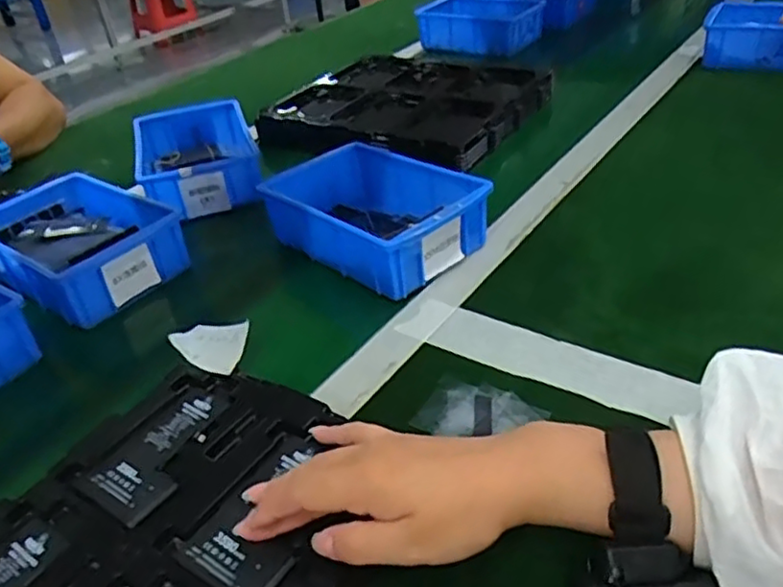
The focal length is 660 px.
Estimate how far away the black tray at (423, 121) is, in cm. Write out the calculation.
Edges: (256, 127), (552, 74)
Real size ~ 40.6 cm
Size in pixels = sqrt((552 - 256)**2 + (127 - 74)**2) = 301 px
Distance = focal length * real size / size in pixels = 660 * 40.6 / 301 = 89.0 cm
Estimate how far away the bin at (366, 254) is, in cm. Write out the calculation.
Edges: (257, 186), (477, 250)
Real size ~ 21.7 cm
Size in pixels = sqrt((477 - 257)**2 + (250 - 186)**2) = 229 px
Distance = focal length * real size / size in pixels = 660 * 21.7 / 229 = 62.5 cm
